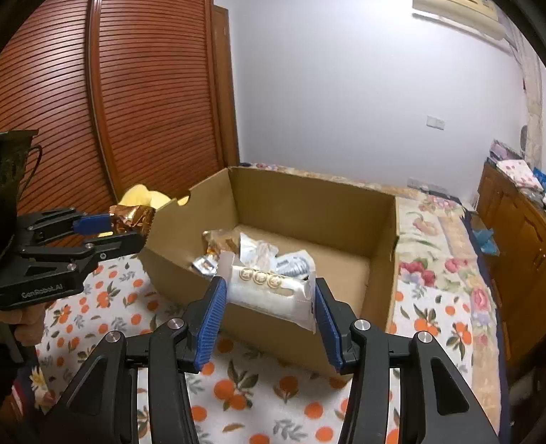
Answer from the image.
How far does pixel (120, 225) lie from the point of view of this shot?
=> 0.157 m
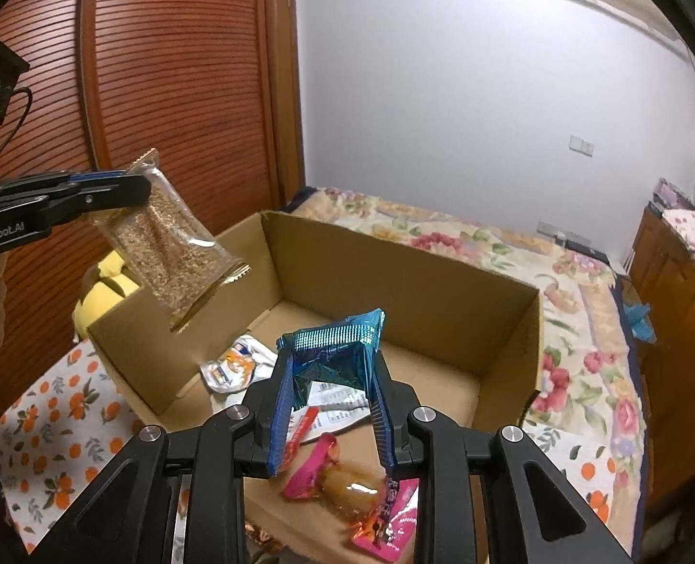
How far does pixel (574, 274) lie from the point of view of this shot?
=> 0.889 m
